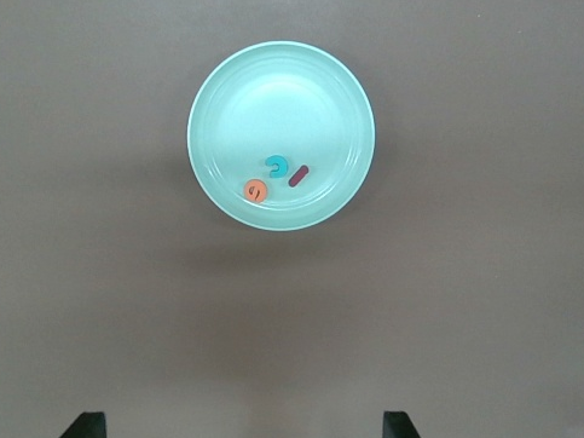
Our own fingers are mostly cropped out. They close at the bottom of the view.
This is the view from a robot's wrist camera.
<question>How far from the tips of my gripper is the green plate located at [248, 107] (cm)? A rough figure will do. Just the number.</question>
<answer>40</answer>
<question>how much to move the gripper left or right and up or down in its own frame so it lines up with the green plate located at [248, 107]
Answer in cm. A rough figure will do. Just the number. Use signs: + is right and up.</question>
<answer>-2, 18</answer>
